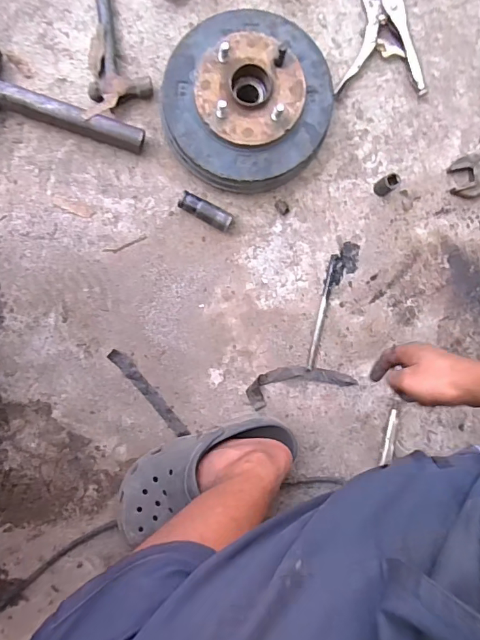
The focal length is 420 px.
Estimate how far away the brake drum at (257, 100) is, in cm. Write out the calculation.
Edge pixels: (246, 8), (246, 193)
True span ~ 25.0 cm
Span in pixels = 193 - 8 = 185 px
Distance = focal length * true span / span in pixels = 420 * 25.0 / 185 = 56.8 cm
